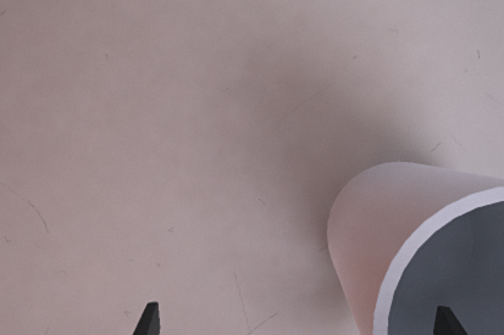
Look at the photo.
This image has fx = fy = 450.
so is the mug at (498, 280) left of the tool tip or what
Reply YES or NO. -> NO
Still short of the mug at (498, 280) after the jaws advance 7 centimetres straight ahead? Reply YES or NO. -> NO
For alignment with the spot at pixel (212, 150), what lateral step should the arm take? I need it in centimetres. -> 3.2 centimetres left
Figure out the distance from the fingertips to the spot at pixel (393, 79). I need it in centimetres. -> 12.1 centimetres
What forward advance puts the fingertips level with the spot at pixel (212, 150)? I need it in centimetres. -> 9.4 centimetres
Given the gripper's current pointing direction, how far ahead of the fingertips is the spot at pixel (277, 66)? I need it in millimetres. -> 108 millimetres
